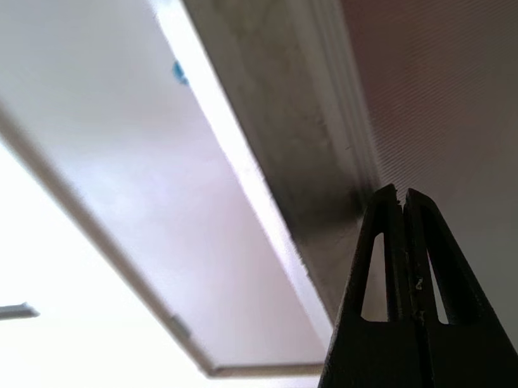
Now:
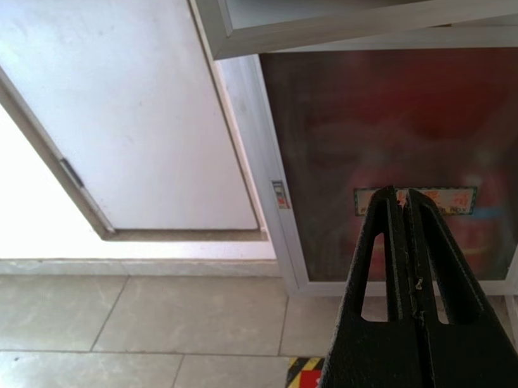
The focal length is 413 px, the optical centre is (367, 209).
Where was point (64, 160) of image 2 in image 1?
[175, 317]
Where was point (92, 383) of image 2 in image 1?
out of view
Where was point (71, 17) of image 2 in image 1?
[178, 215]
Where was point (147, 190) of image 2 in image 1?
[244, 335]
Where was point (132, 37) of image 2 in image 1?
[227, 223]
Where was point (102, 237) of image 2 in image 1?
[207, 376]
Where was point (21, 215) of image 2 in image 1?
[140, 362]
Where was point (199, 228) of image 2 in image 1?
[292, 362]
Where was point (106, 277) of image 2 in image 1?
out of view
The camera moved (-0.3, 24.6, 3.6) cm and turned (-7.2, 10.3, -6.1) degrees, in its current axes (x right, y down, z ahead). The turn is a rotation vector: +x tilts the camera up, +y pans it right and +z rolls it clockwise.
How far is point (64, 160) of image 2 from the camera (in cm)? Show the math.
In image 1: (175, 317)
Lens distortion: small
Corrected for the turn = (175, 317) rotated by (7.2, -10.3, 6.1) degrees = (72, 245)
Disparity in y = 245 - 160 = 85 px
Pixels from centre = 245 - 209 = 36 px
Depth = (focal length * move down - pixels from centre * move ahead) / disparity = (413 * 24.6 - 36 * 3.6) / 85 = (10159.8 - 129.6) / 85 = 10030.2 / 85 = 118.0 cm
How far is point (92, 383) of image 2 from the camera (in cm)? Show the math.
In image 1: out of view, so can't triangulate
Depth ≈ 120.7 cm
